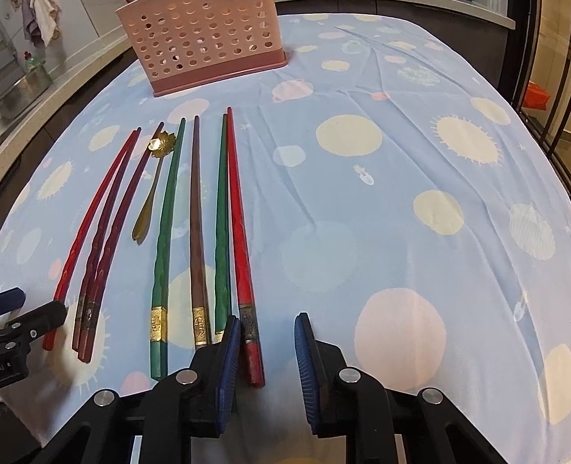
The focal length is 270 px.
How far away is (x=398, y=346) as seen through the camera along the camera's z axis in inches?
4.37

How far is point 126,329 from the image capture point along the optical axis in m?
0.13

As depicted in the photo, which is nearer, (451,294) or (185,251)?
(451,294)

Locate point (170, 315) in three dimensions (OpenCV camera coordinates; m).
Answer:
(-0.062, 0.044, 0.134)

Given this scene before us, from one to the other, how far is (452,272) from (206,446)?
0.493ft

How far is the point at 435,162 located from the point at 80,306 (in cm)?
26.5

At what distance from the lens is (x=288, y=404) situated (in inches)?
4.05

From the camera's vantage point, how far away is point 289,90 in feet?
0.83

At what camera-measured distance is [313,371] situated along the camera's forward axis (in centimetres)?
7.8

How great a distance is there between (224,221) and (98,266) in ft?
0.32

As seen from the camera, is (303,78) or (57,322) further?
(303,78)

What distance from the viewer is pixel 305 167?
0.603 ft

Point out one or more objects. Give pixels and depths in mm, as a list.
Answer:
- gold spoon (147, 207): 183 mm
- tablecloth (401, 234): 145 mm

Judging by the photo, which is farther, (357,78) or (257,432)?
(357,78)

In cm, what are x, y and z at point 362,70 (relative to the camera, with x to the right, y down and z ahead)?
(8.9, -18.6, 26.9)

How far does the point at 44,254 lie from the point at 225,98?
0.783 ft

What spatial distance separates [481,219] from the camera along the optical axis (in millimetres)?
143

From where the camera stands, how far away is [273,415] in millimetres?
101
